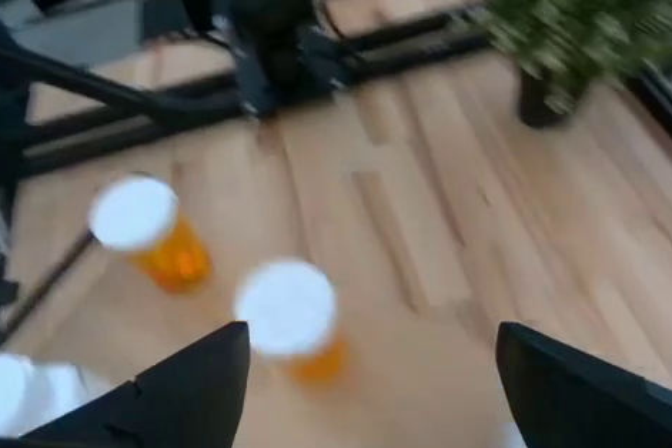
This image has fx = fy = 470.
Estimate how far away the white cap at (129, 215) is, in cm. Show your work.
True size: about 4.4 cm
Edges: (97, 237), (170, 189)
Size in pixels = sqrt((170 - 97)^2 + (237 - 189)^2) = 87 px
Distance = focal length * true size / size in pixels = 470 * 4.4 / 87 = 23.8 cm
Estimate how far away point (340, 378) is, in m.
0.253
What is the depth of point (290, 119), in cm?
56.1
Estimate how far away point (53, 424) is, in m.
0.062
